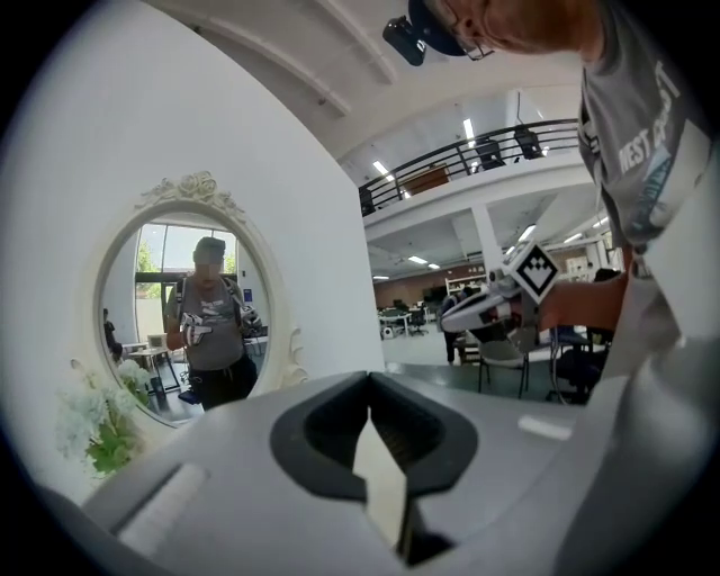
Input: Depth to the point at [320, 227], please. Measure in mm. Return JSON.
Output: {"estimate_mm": 719}
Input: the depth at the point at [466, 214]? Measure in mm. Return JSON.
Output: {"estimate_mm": 2463}
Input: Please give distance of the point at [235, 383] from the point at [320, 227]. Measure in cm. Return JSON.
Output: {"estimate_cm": 65.6}
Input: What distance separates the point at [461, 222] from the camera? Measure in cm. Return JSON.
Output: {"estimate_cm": 284.0}
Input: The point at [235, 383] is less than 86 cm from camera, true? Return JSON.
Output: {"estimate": true}
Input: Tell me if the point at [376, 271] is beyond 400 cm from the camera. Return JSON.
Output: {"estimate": true}
